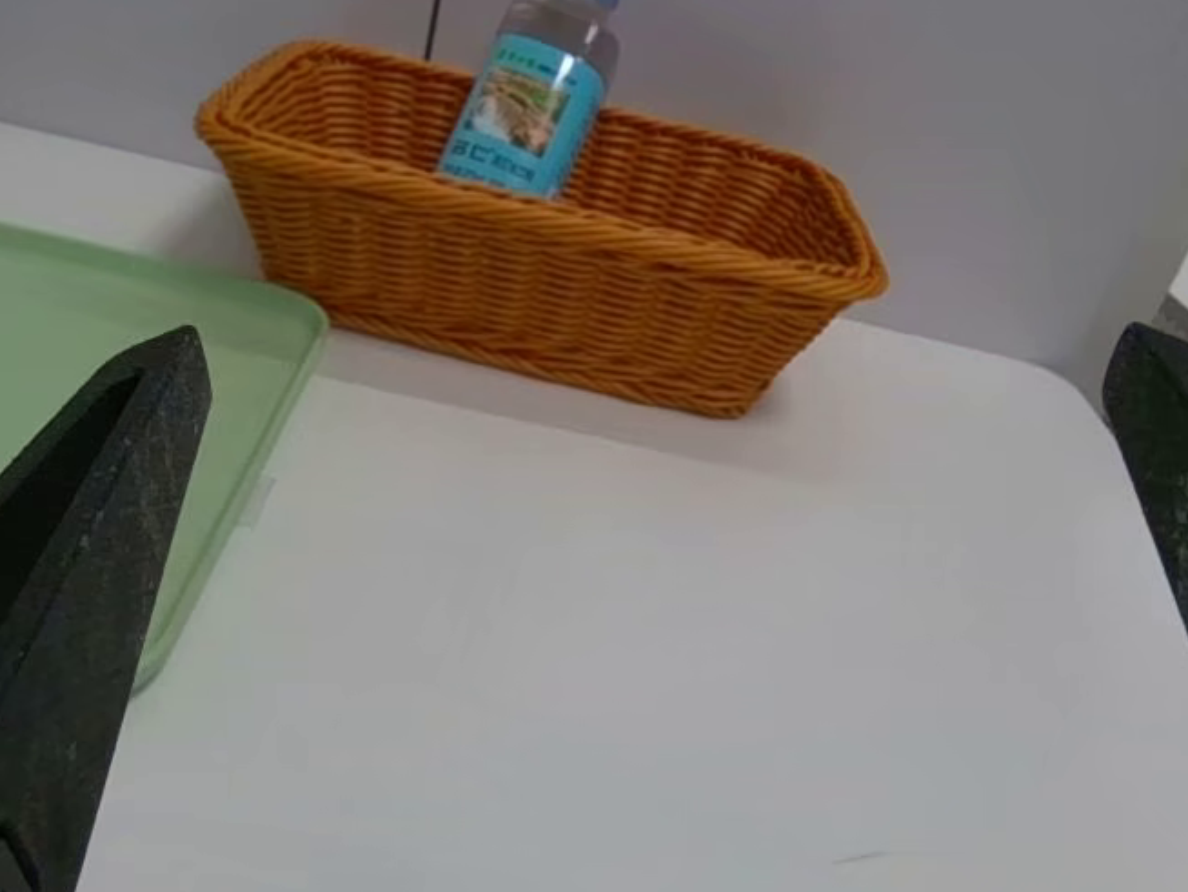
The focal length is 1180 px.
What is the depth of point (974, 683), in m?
0.401
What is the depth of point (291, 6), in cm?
62.1
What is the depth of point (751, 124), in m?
0.638
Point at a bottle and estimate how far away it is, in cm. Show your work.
Location: (536, 95)
Edges: (495, 44), (604, 94)
Apparent span = sqrt((604 - 495)^2 + (94 - 44)^2) = 120 px
Actual span: about 5.6 cm
Distance = focal length * actual span / apparent span = 1180 * 5.6 / 120 = 55.1 cm
